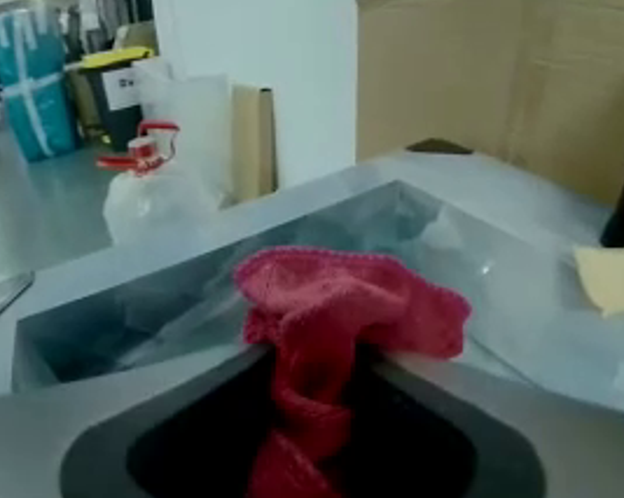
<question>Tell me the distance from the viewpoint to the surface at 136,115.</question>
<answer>177.9 centimeters</answer>
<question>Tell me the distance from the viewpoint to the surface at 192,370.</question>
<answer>8.8 centimeters</answer>
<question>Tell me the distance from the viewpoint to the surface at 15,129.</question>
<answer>167.9 centimeters</answer>
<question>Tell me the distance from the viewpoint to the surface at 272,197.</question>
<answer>31.8 centimeters</answer>
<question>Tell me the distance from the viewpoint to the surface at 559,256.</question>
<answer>22.9 centimeters</answer>
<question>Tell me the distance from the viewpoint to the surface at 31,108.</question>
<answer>163.9 centimeters</answer>
